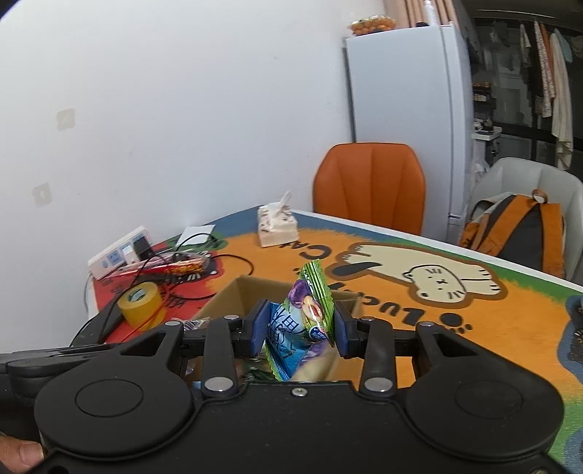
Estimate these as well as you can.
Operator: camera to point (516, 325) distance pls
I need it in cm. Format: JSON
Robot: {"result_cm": 29.5}
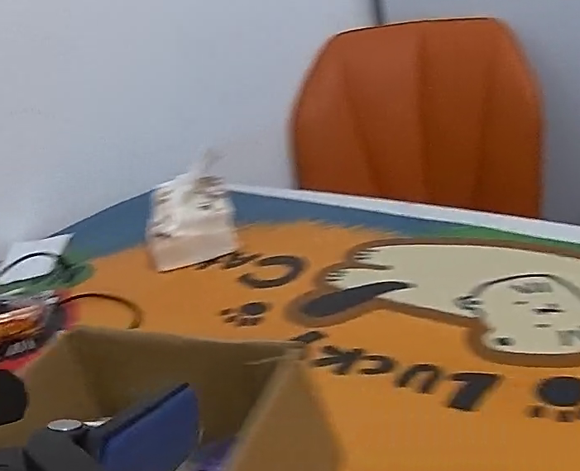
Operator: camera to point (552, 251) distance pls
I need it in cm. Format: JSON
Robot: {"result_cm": 52.1}
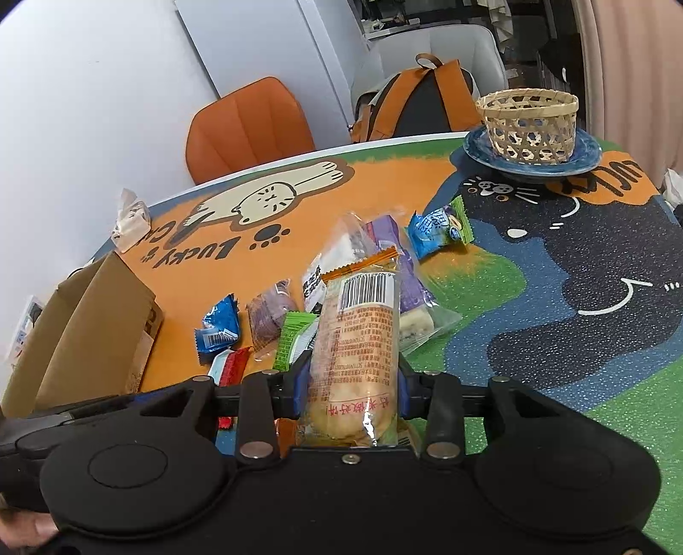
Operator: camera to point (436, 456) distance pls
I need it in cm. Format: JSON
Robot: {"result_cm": 5.5}
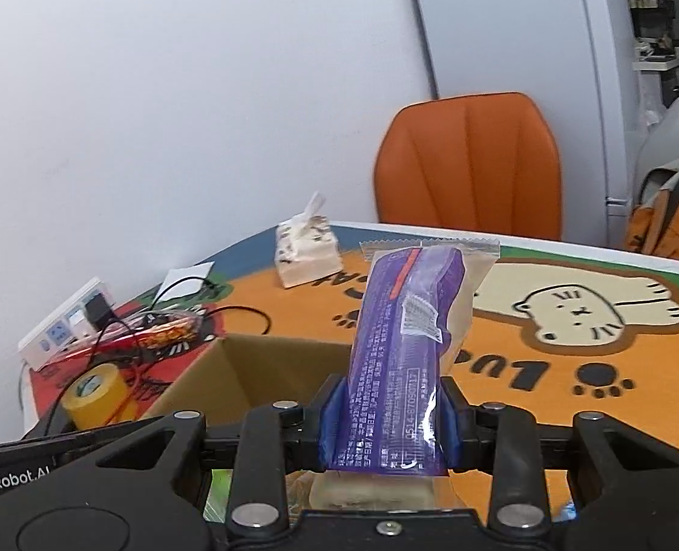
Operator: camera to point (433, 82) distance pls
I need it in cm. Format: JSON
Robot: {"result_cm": 123.4}
